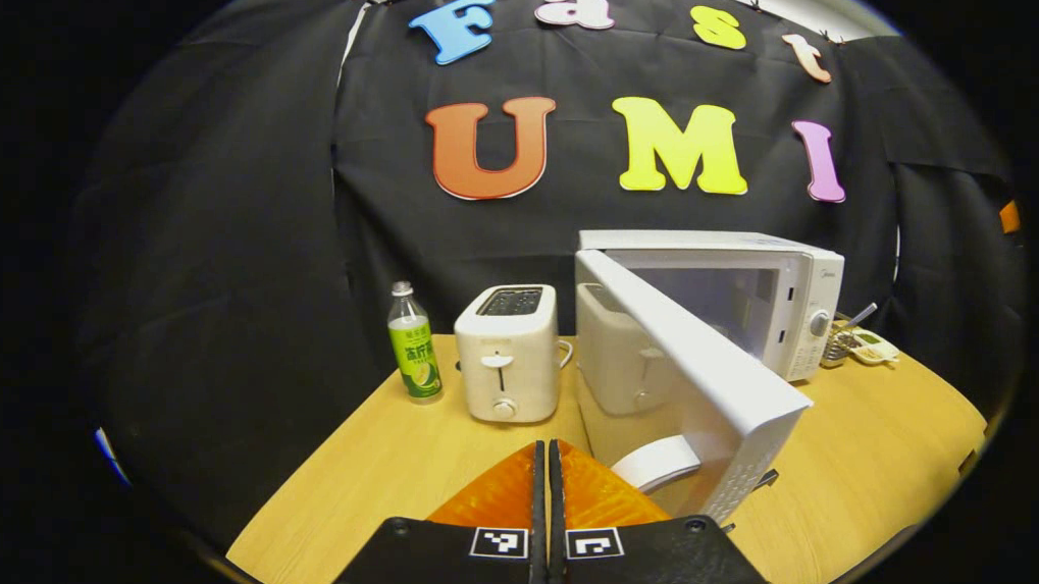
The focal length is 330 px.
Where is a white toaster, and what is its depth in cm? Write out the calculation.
Position in the image: (507, 353)
Edges: (459, 357), (557, 352)
Apparent span = sqrt((557 - 459)**2 + (357 - 352)**2) = 98 px
Real span ~ 11.7 cm
Depth = focal length * real span / apparent span = 330 * 11.7 / 98 = 39.4 cm
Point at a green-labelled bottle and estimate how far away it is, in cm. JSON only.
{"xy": [413, 342], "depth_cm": 41.6}
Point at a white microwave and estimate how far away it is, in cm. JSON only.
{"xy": [802, 286], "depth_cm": 36.0}
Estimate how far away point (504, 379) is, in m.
0.37
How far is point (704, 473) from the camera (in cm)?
9.9
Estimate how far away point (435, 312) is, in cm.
74.1
